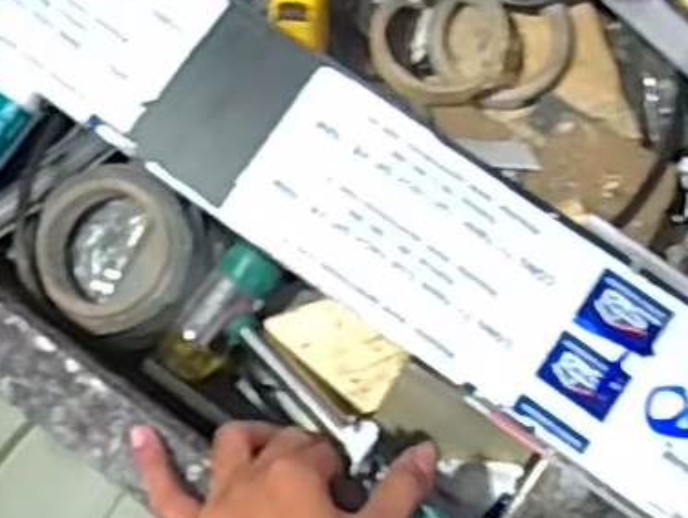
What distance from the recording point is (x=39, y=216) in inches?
28.92

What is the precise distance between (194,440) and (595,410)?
0.232 metres

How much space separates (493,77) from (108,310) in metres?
0.298

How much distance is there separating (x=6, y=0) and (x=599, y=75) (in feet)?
1.248

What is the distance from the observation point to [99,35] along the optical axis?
2.056 feet

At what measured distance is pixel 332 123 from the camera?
0.600 meters

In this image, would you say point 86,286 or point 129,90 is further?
point 86,286

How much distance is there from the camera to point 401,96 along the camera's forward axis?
72.6 cm

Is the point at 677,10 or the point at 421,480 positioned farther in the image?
the point at 677,10

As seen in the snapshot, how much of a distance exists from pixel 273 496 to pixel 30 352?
17.7cm

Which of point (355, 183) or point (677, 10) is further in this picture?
point (677, 10)

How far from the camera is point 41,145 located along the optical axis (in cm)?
74.3

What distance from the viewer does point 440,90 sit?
0.745 m

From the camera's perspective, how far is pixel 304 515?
57.4 centimetres

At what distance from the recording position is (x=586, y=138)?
0.714 m

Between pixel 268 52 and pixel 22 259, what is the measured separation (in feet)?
0.736

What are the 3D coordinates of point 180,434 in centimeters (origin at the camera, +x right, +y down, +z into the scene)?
(-9.3, 10.0, 64.9)

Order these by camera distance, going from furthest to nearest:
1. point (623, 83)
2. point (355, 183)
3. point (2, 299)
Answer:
1. point (623, 83)
2. point (2, 299)
3. point (355, 183)

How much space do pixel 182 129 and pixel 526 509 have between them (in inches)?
11.09

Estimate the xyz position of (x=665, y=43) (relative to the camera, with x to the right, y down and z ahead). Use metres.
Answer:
(0.212, -0.142, 0.711)

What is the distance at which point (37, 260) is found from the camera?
727 millimetres

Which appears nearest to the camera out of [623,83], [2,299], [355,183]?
[355,183]

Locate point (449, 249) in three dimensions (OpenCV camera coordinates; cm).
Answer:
(5.6, -0.5, 58.4)
